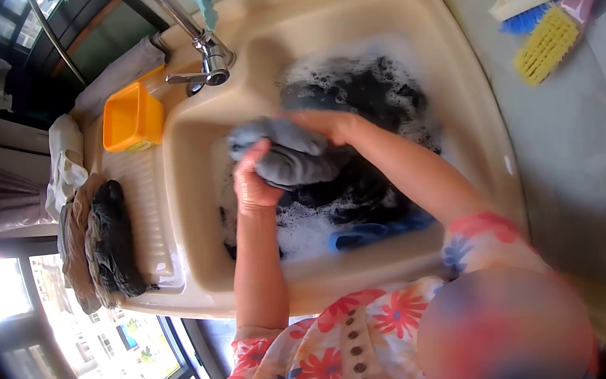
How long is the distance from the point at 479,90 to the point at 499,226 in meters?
0.254

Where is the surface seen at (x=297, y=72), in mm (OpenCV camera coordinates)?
(-16, -255, 500)

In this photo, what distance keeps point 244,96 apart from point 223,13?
8.09 inches

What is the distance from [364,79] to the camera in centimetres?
47.6

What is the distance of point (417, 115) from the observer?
44.7 centimetres

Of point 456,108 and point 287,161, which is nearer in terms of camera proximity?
point 287,161

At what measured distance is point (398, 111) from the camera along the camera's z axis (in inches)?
18.08

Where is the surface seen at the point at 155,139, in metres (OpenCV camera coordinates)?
(-0.311, -0.096, 0.443)

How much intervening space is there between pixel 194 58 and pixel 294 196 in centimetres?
38.6

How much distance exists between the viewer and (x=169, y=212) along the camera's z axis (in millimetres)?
435

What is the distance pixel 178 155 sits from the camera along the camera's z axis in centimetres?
43.1

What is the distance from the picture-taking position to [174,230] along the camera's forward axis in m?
0.428

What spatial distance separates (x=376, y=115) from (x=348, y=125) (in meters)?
0.170

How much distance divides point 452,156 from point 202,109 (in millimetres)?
478

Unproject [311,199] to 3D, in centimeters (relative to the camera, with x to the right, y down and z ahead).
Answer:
(1.7, 2.0, 48.2)

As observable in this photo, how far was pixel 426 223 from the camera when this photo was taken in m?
0.444

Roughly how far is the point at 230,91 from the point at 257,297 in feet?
1.124

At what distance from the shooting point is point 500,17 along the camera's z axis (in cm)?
15.5

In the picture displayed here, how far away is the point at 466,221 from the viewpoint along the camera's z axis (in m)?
0.225
